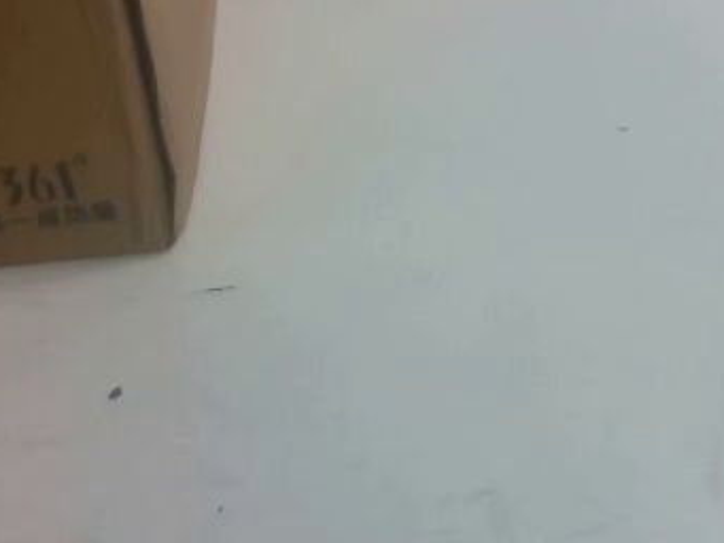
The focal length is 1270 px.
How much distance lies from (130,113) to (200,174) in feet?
0.205

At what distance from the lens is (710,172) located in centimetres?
38.5

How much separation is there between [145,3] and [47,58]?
2.9 centimetres

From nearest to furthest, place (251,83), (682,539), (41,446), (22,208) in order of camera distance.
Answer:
(682,539), (41,446), (22,208), (251,83)

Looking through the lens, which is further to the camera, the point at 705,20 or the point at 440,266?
the point at 705,20

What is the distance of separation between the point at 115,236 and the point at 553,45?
176 mm

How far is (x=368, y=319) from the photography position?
34.5cm

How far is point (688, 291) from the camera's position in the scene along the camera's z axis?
0.342 m

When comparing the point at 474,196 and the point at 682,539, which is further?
the point at 474,196

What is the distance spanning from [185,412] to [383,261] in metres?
0.075

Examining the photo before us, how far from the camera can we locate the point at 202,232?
0.382 meters

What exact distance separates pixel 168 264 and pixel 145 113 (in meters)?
0.046

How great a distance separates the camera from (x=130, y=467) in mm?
309

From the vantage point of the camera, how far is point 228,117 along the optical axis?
1.415 ft

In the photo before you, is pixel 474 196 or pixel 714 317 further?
pixel 474 196

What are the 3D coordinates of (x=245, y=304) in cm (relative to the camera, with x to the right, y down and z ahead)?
(-3.2, 0.9, 35.4)

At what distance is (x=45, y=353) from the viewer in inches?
13.57

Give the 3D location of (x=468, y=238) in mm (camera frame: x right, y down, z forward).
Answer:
(31, -10, 369)

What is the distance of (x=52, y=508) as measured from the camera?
0.301 metres

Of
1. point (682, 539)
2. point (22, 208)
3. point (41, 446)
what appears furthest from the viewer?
point (22, 208)

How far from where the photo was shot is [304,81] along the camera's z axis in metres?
0.447

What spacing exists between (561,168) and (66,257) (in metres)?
0.150

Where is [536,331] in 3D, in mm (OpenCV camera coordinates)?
(46, 16, 334)
